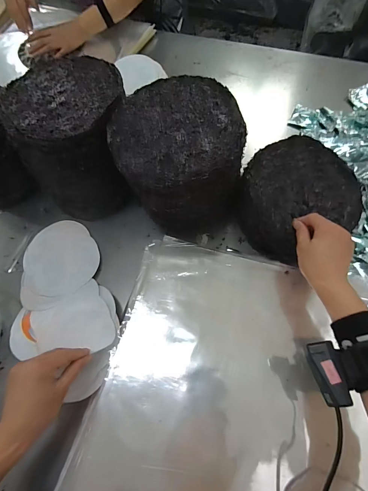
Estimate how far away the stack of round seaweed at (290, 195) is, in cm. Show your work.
Edge pixels: (295, 135), (295, 266)
Real size ≈ 24.4 cm
Size in the image = 266 - 135 = 131 px
Focal length ≈ 280 px
Depth = focal length * real size / size in the image = 280 * 24.4 / 131 = 52.2 cm
